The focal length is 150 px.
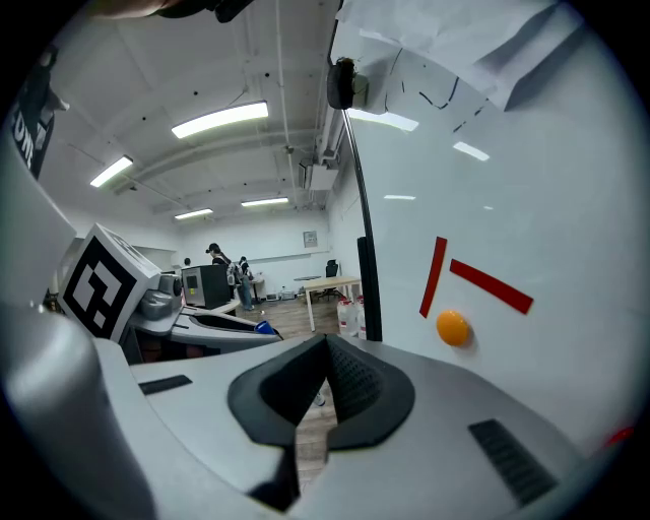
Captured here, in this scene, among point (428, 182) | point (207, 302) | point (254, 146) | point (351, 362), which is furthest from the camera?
point (254, 146)

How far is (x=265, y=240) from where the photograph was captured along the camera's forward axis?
4233 millimetres

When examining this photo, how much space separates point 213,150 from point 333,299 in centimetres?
428.5

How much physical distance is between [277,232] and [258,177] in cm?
159.3

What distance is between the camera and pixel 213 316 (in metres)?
0.141

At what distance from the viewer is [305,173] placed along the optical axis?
2.744 m

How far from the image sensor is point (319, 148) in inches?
85.90

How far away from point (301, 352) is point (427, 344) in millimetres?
130

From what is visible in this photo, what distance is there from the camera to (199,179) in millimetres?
2743

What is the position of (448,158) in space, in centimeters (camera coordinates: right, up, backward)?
(9.0, 7.5, -8.5)

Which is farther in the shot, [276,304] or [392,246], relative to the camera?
[276,304]

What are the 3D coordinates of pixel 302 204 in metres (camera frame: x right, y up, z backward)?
(-0.734, 1.586, -4.294)

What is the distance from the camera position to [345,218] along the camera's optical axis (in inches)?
127.13

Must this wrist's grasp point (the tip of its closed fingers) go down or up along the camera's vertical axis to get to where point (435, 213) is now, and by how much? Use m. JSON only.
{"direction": "up", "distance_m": 0.091}

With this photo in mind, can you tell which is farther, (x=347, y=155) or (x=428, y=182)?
(x=347, y=155)

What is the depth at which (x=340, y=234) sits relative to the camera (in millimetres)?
3710

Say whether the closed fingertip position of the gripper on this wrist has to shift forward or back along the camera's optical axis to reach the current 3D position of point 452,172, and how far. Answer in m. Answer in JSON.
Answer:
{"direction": "back", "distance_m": 0.022}

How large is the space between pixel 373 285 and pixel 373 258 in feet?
0.148

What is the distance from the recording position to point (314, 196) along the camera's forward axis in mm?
4101

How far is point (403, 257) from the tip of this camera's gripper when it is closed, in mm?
121

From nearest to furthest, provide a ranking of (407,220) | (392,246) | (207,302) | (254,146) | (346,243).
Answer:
(407,220), (392,246), (207,302), (254,146), (346,243)

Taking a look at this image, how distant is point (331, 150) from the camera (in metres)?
2.055

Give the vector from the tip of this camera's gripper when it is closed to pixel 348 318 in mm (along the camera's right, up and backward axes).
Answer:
(319, -809, -2021)

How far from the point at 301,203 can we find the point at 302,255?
1.506 metres

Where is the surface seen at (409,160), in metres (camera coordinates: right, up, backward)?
(0.081, 0.096, -0.125)

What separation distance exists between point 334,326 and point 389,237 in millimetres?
2612

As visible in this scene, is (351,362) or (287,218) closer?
(351,362)
